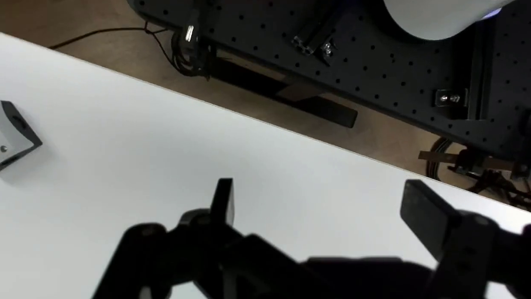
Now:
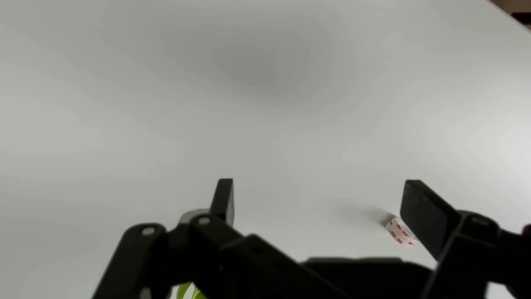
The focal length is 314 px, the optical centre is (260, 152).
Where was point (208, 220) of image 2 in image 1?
on the gripper
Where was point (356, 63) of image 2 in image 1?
[332, 228]
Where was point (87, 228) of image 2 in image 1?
out of view
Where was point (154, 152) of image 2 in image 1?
out of view
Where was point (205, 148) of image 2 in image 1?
out of view
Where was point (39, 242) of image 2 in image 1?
out of view
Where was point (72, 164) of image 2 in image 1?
out of view
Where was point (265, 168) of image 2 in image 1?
out of view
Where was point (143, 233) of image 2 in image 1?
on the gripper
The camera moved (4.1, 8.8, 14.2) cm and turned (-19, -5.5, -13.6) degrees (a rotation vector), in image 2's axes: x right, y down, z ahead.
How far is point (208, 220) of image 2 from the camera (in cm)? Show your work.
Same point in image 1: it moves with the camera, so can't triangulate
Depth ≈ 11.6 cm
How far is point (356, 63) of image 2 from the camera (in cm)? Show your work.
Same point in image 1: (332, 228)
Lens distortion: small
With the camera's turn undone = (332, 228) rotated by (19, 5.5, 13.6) degrees = (354, 142)
Disparity in y = 142 − 63 = 79 px
Pixels from centre = 142 − 152 = -10 px
Depth = (focal length × move down − pixels from centre × move ahead) / disparity = (314 × 8.8 − (-10) × 14.2) / 79 = (2763.2 − (-142)) / 79 = 2905.2 / 79 = 36.8 cm
